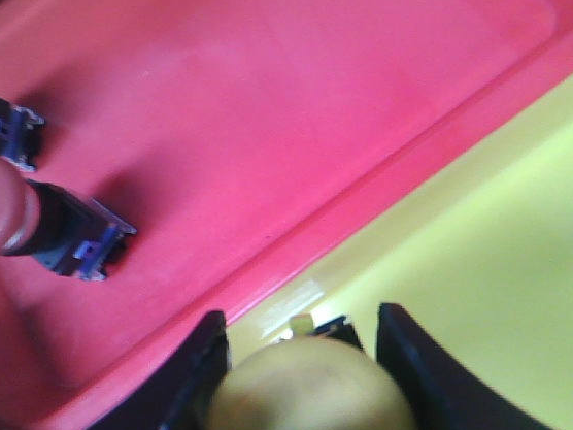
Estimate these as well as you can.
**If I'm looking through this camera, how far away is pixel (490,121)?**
196 millimetres

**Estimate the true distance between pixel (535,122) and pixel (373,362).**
156 millimetres

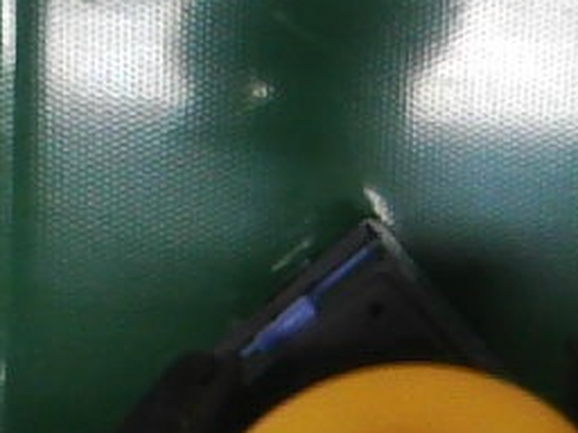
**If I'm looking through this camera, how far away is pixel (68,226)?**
166 millimetres

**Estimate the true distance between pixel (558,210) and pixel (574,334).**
19 millimetres

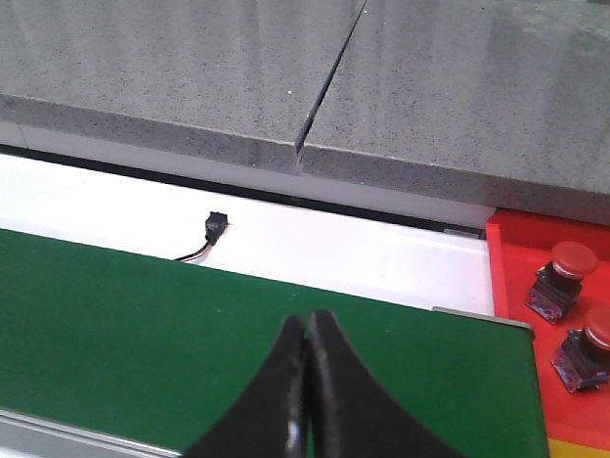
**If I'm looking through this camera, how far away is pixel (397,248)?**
533 millimetres

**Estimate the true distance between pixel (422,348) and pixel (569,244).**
186 millimetres

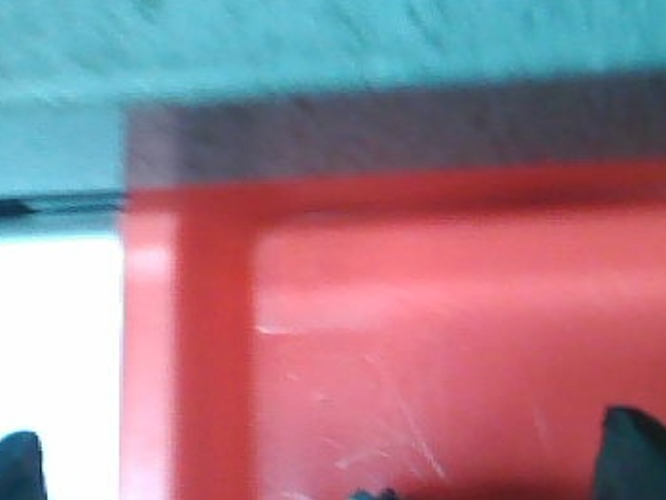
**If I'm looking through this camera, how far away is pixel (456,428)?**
211 millimetres

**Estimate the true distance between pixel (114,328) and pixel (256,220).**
45 millimetres

